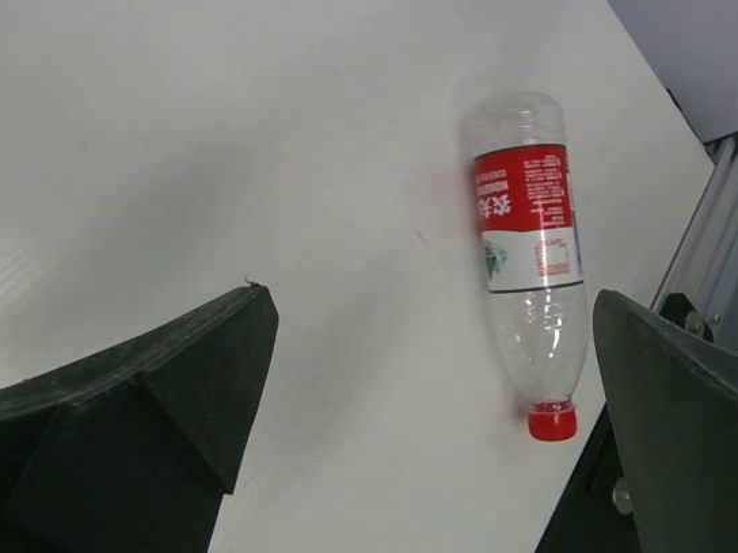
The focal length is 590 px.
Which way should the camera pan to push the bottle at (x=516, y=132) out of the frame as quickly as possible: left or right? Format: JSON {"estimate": "left"}
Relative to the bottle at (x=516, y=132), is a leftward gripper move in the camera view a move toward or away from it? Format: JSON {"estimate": "away from"}
